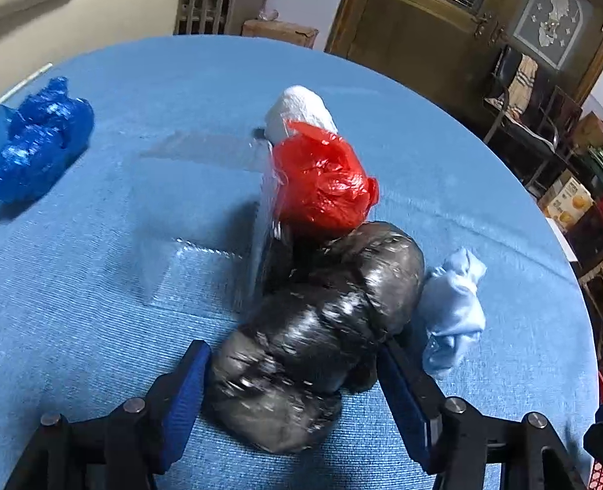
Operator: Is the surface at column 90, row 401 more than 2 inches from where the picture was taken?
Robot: Yes.
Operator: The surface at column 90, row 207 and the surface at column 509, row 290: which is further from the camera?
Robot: The more distant is the surface at column 509, row 290.
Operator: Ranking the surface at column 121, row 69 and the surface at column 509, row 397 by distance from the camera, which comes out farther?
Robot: It would be the surface at column 121, row 69.
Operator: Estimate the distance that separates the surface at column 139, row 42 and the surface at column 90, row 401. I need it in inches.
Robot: I'd say 21.8 inches.
